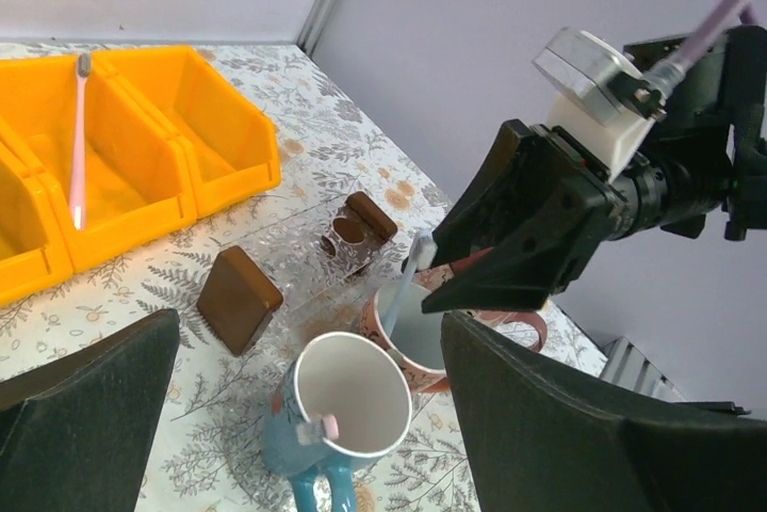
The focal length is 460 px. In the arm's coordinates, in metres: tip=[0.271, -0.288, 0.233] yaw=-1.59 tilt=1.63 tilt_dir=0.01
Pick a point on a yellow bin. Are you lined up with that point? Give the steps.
Yellow bin: at (18, 261)
Going straight down, the gripper lands at: (166, 505)
Gap right in the image: about -0.138 m
Gap up in the image: about 0.121 m
Image right, in the arm's axes = (cos(yaw), sin(yaw)) = (cos(-1.59), sin(-1.59)) = (-0.019, -1.000)
Image up, in the arm's axes = (-sin(yaw), cos(yaw)) = (1.000, -0.019)
Move = gap right * image right + gap up * image up = -0.138 * (-0.019, -1.000) + 0.121 * (1.000, -0.019) = (0.124, 0.136) m
Goal = tip + move = (0.271, -0.288) + (0.124, 0.136) = (0.395, -0.152) m
Distance to move = sqrt(0.124^2 + 0.136^2) = 0.184 m
Lined up (within 0.02 m)? 0.184 >= 0.02, so no
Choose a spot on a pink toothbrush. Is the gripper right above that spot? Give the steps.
Pink toothbrush: at (84, 63)
Going straight down, the gripper lands at: (166, 505)
Gap right in the image: about -0.165 m
Gap up in the image: about 0.316 m
Image right, in the arm's axes = (cos(yaw), sin(yaw)) = (cos(-1.59), sin(-1.59)) = (-0.019, -1.000)
Image up, in the arm's axes = (-sin(yaw), cos(yaw)) = (1.000, -0.019)
Move = gap right * image right + gap up * image up = -0.165 * (-0.019, -1.000) + 0.316 * (1.000, -0.019) = (0.319, 0.159) m
Goal = tip + move = (0.271, -0.288) + (0.319, 0.159) = (0.590, -0.129) m
Distance to move = sqrt(0.319^2 + 0.159^2) = 0.356 m
Lined up (within 0.02 m)? 0.356 >= 0.02, so no
